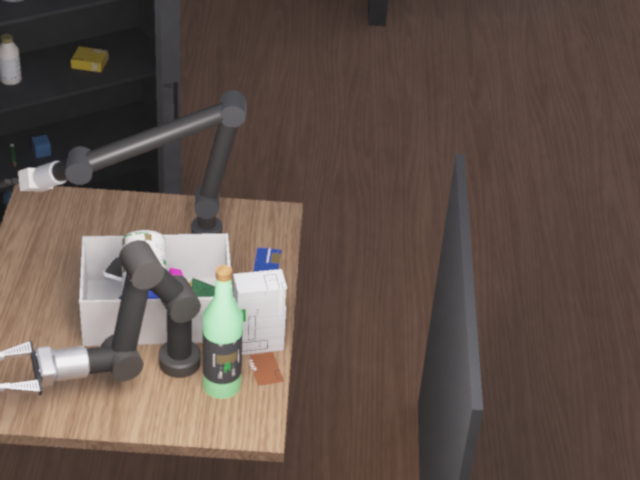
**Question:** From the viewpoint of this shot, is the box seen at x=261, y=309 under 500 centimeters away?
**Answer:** yes

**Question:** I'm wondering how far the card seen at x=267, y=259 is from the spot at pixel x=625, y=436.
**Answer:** The Euclidean distance from the spot at pixel x=625, y=436 to the card seen at x=267, y=259 measures 115 centimeters.

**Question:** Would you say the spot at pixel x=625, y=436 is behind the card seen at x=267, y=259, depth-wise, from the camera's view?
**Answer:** yes

